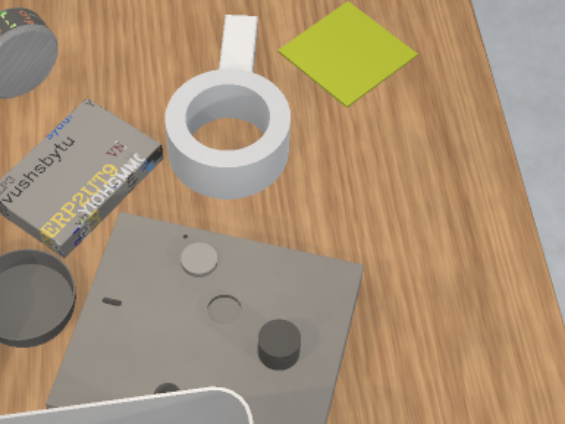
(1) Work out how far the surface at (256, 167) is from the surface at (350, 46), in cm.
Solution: 20.1
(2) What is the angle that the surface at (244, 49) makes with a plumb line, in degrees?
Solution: 89
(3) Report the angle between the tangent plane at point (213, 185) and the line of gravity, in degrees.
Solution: 0
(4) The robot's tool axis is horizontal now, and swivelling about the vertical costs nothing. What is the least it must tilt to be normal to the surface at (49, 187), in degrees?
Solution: 90
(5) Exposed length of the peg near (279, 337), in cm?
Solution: 2.4
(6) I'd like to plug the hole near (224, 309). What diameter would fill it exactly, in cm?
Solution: 2.8
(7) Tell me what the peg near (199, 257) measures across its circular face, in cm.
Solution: 3.1
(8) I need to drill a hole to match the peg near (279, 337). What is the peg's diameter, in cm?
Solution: 3.3
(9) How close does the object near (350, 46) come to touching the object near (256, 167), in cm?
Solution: 6.0
